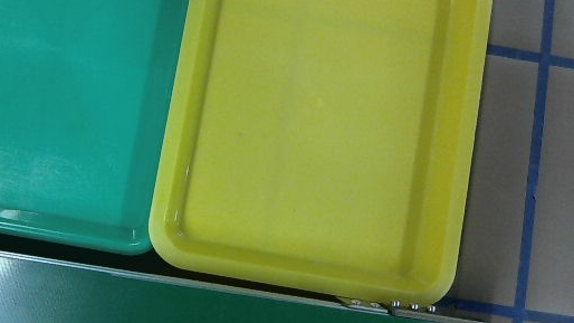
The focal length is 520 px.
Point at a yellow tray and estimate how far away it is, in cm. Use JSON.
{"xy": [314, 164], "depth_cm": 46.7}
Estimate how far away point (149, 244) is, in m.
0.435
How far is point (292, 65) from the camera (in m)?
0.473
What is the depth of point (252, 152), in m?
0.466
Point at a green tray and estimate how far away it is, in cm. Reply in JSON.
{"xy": [29, 97], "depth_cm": 46.4}
